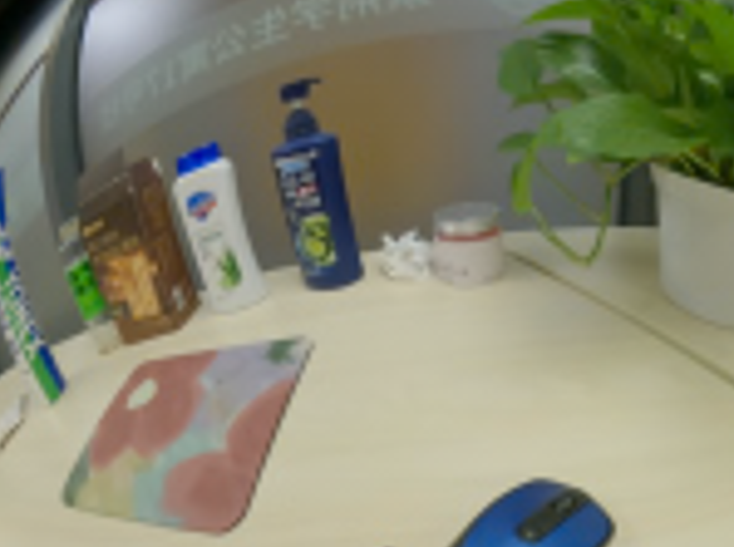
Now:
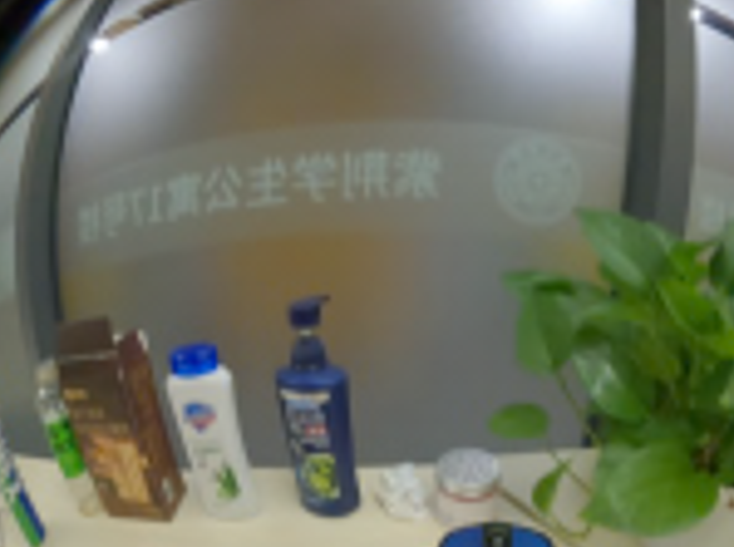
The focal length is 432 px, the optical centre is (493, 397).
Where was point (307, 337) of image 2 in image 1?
[298, 109]
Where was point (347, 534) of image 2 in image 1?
[345, 299]
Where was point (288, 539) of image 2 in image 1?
[285, 313]
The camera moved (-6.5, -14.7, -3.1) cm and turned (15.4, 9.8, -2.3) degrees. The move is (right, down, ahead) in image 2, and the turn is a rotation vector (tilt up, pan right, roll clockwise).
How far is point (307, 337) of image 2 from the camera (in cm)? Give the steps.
Match in image 1: (298, 109)
Lens distortion: too large to triangulate
Estimated depth ≈ 38.1 cm
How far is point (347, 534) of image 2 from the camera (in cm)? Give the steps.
Match in image 1: (345, 299)
Lens distortion: too large to triangulate
Estimated depth ≈ 43.7 cm
